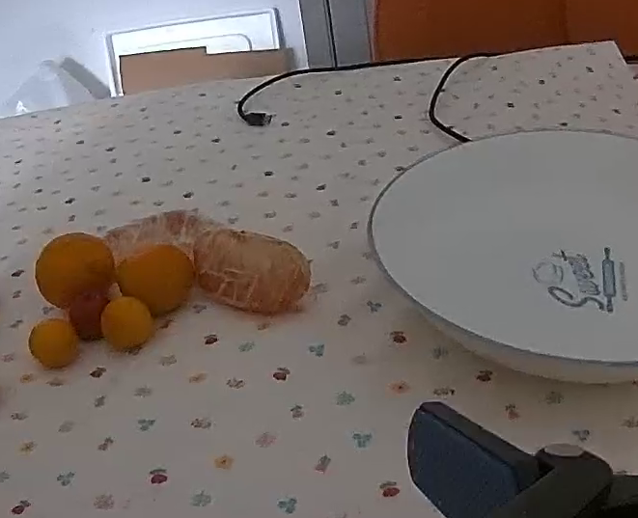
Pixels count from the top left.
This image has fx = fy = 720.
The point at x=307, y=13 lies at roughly 1767 mm from the camera.
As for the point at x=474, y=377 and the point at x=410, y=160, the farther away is the point at x=410, y=160.
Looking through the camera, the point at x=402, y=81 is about 615 mm away.
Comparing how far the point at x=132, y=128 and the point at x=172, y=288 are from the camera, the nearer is the point at x=172, y=288.
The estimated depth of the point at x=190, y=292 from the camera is 377 mm.
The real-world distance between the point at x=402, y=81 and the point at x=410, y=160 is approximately 163 mm.
